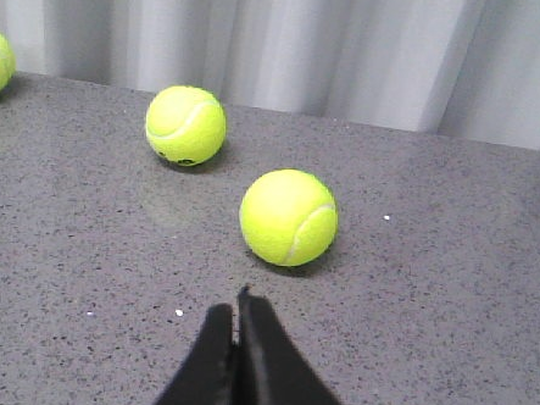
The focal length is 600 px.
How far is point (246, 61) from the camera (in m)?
0.621
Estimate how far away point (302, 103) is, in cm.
63.7
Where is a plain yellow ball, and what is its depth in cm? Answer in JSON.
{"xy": [288, 214], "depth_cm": 38.7}
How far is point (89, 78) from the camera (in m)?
0.638
